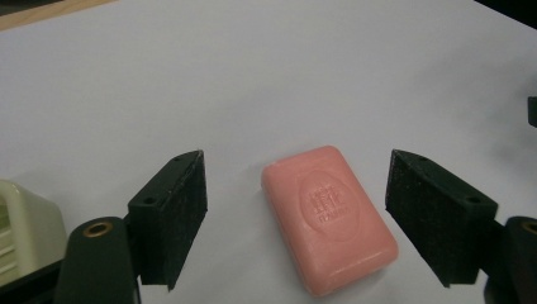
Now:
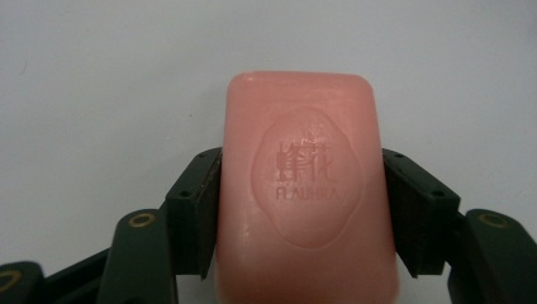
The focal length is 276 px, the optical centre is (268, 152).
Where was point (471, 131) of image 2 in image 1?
hidden
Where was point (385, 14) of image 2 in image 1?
[367, 112]
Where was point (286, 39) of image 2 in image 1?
[307, 125]
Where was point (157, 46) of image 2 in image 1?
[228, 125]
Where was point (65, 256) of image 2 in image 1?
hidden
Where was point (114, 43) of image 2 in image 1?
[202, 123]
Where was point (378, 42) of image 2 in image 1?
[363, 128]
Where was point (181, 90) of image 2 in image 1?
[243, 152]
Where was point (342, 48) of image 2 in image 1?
[341, 131]
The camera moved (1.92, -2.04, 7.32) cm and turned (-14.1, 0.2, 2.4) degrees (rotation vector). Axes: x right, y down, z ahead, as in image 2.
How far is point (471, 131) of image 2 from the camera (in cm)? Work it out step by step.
Same point in image 1: hidden, so can't triangulate
Depth ≈ 12.0 cm
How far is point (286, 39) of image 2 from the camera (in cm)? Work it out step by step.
Same point in image 1: (307, 125)
Lens distortion: small
Without the rotation = (307, 125) rotated by (14.1, -0.2, -2.4) degrees = (306, 52)
Shift in x = 306 - 286 = 20 px
Pixels from centre = 306 - 268 = 38 px
Depth = (focal length * move right - pixels from centre * move ahead) / shift = (276 * 1.92 - 38 * 7.32) / 20 = (529.92 - 278.16) / 20 = 251.76 / 20 = 12.6 cm
